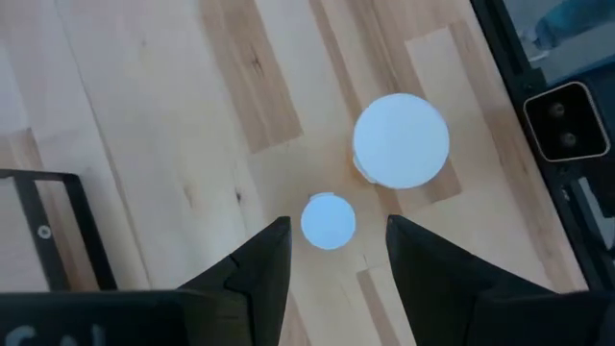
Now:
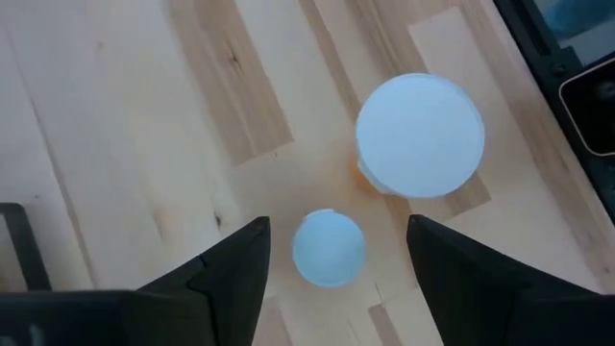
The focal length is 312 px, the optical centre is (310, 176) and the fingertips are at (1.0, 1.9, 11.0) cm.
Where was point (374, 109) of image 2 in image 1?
[368, 123]
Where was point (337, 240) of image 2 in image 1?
[335, 217]
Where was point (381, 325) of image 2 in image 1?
[366, 288]
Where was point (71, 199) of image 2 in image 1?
[119, 175]
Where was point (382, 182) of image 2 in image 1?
[371, 175]
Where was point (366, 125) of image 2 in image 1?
[361, 132]
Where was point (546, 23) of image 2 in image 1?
[522, 47]
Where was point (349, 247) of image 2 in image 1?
[343, 223]
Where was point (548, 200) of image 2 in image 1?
[508, 195]
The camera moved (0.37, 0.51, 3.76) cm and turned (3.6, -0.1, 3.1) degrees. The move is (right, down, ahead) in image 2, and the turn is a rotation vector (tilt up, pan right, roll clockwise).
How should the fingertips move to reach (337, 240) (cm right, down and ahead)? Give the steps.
In image 1: (335, 217)
Lens distortion: small
Corrected for the turn = (335, 217) rotated by (-3.6, 0.1, -3.1) degrees = (339, 236)
Parallax in y = 236 − 240 = -4 px, too small to triangulate
Depth ≈ 11.0 cm
Right of the camera = (x − centre x) × depth ÷ focal length = (337 − 310) × 11.0 ÷ 312 = 1.0 cm
Down from the camera = (y − centre y) × depth ÷ focal length = (240 − 176) × 11.0 ÷ 312 = 2.3 cm
From the fingertips = (right, down, depth) − fingertips = (1.0, 2.3, 11.0) − (1.0, 1.9, 11.0) = (0.0, 0.4, 0.0) cm
Would the fingertips close on that exact spot? yes
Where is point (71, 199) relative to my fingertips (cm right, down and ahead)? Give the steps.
In image 1: (119, 175)
Lens distortion: small
Corrected for the turn = (119, 175) rotated by (-3.6, 0.1, -3.1) degrees = (120, 205)
Parallax in x = 120 − 71 = 49 px
Pixels from centre = 120 − 310 = -190 px
Depth = (focal length × move right − pixels from centre × move ahead) ÷ parallax = (312 × 0.37 − (-190) × 3.76) ÷ 49 = (115.44 − (-714.4)) ÷ 49 = 829.84 ÷ 49 = 16.9 cm
Right of the camera ≈ -13.1 cm
Down from the camera ≈ 1.3 cm
From the fingertips = (right, down, depth) − fingertips = (-13.1, 1.3, 16.9) − (1.0, 1.9, 11.0) = (-14.1, -0.6, 5.9) cm
Would the fingertips close on that exact spot? no
